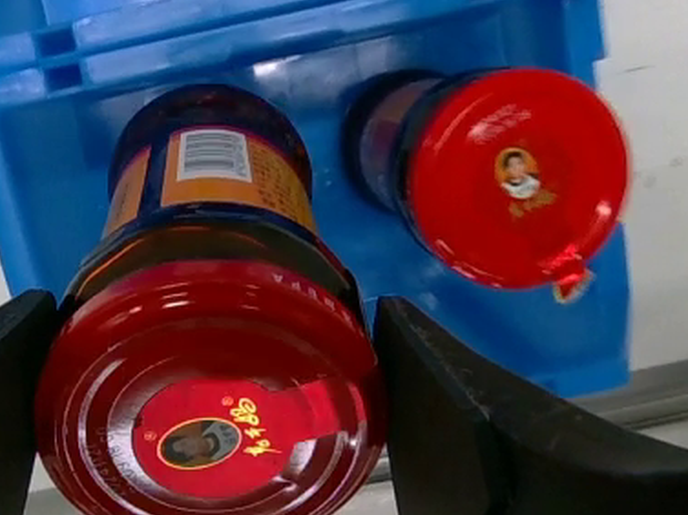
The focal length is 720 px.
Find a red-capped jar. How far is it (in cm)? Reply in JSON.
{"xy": [210, 395], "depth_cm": 11.9}
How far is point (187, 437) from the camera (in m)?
0.122
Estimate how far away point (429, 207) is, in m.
0.208
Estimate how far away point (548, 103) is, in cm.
20.3
